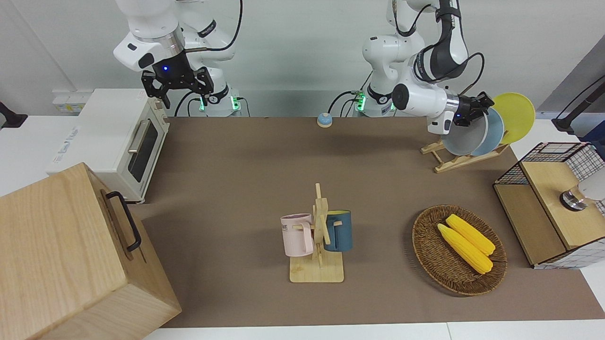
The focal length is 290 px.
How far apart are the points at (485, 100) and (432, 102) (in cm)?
20.1
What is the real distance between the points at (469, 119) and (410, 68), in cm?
29.3
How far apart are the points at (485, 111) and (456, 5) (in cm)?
34.5
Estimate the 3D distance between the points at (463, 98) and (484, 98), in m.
0.063
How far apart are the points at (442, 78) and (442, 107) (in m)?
0.097
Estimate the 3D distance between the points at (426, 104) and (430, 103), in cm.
1.5
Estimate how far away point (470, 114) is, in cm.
90.1
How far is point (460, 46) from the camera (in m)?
0.715
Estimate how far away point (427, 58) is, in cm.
75.2
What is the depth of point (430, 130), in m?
0.891
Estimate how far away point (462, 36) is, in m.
0.734
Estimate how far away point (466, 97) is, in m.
0.860
